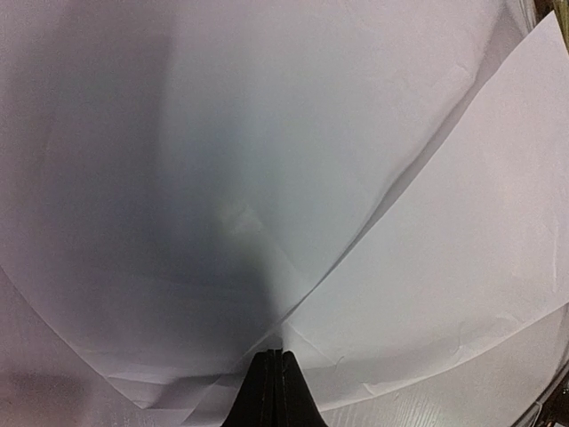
Which is the closer of the two, the spot at <84, 338> or the spot at <343, 178>?

the spot at <84, 338>

Taking depth into account, what's the distance between the spot at <155, 58> and the spot at <328, 48>?

about 5.7cm

At what distance from the camera does the spot at <155, 58> appear?

about 7.4cm

What's the depth of the spot at <328, 48> in this frame?

about 9.4cm

Who's closer to the camera, the spot at <114, 120> or the spot at <387, 51>?

the spot at <114, 120>

Depth reading at the spot at <358, 393>?

about 11.5cm

distance the spot at <358, 393> and the spot at <343, 178>

about 9.6cm

